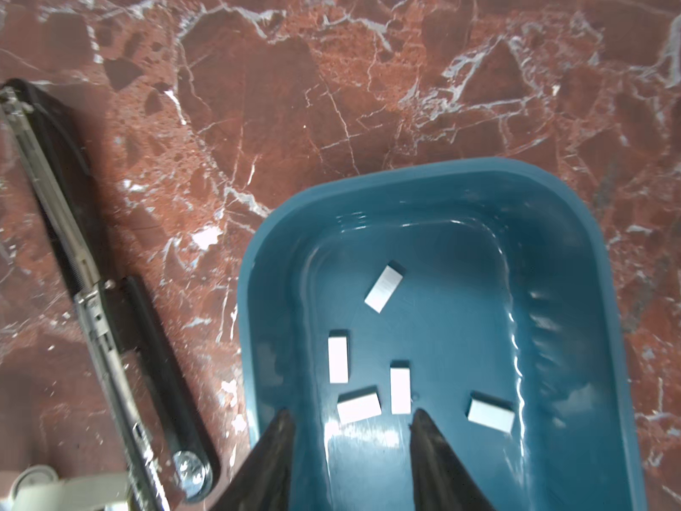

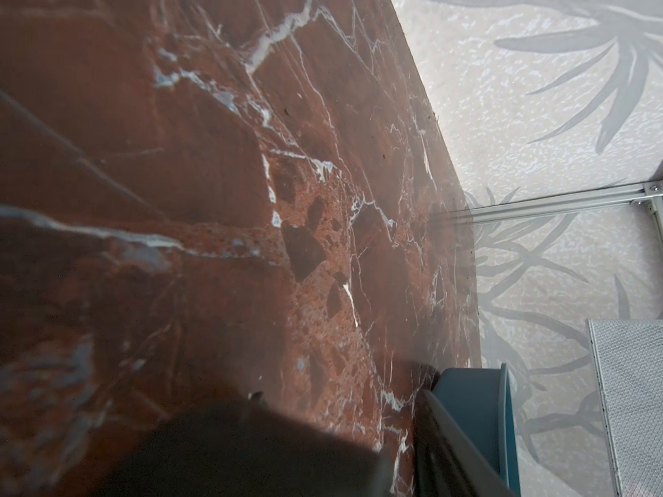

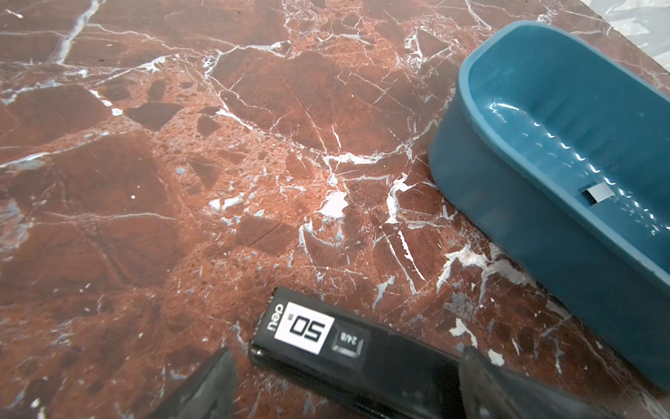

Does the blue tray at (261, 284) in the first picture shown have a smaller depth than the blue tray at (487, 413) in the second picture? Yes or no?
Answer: yes
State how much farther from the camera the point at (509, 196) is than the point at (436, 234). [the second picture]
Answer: approximately 13 inches
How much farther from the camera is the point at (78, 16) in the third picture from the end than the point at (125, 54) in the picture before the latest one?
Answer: 6 inches
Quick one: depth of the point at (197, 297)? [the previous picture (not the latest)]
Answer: approximately 3 inches
